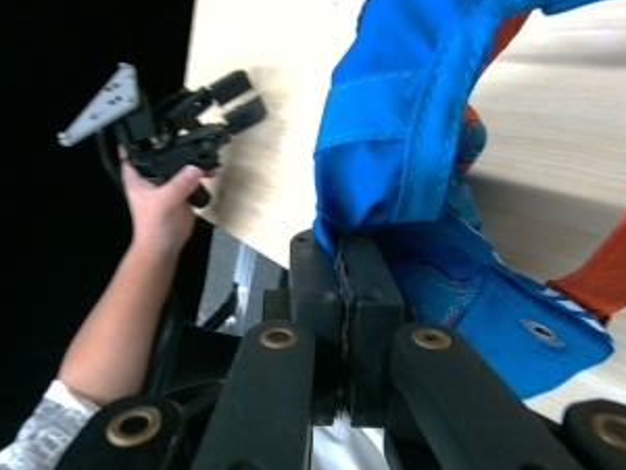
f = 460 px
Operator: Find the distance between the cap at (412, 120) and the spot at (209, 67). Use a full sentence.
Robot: Taking depth into account, the cap at (412, 120) and the spot at (209, 67) are 51.1cm apart.
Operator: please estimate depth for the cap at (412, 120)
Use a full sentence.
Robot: The distance from the camera to the cap at (412, 120) is 9.1cm.
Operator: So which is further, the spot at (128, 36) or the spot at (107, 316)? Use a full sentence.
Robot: Of the spot at (128, 36) and the spot at (107, 316), the more remote from the camera is the spot at (128, 36).
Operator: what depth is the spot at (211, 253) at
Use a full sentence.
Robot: The camera sees the spot at (211, 253) at a depth of 141.5cm.
